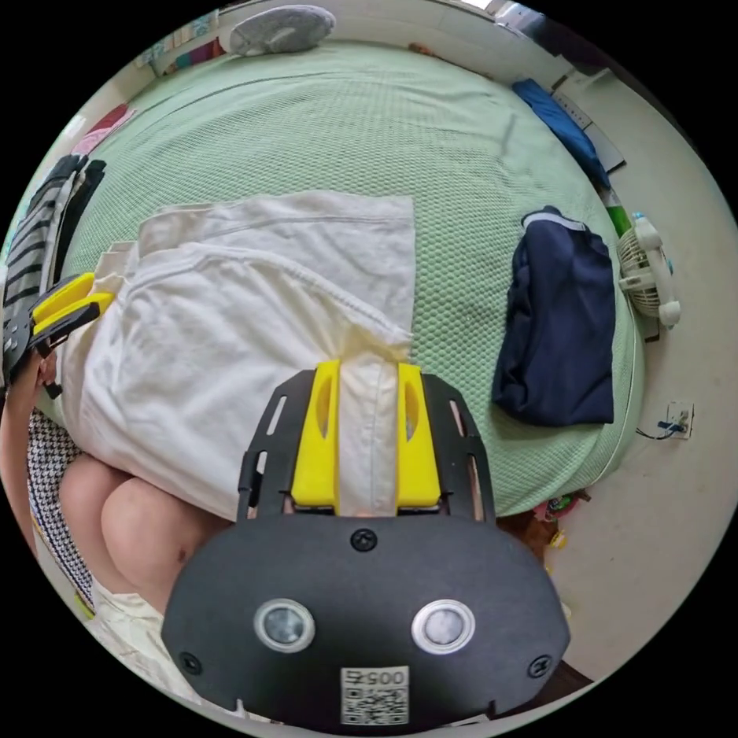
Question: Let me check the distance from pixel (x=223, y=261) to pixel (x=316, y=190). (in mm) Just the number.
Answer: 101

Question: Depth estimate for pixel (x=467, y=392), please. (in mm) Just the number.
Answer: 181

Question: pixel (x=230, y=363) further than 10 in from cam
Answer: Nope.

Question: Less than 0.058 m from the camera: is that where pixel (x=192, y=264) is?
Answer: Nope.

